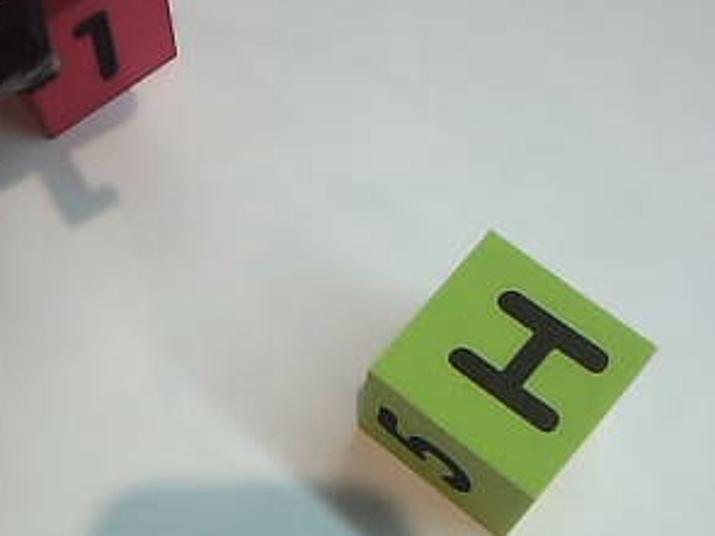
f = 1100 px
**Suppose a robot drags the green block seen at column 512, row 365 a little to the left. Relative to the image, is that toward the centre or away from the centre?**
toward the centre

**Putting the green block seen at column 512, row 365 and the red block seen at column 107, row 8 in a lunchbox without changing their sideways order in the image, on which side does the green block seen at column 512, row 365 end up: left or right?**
right

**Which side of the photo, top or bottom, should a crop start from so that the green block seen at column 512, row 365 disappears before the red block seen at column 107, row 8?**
bottom

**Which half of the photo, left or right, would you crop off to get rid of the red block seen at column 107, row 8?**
left

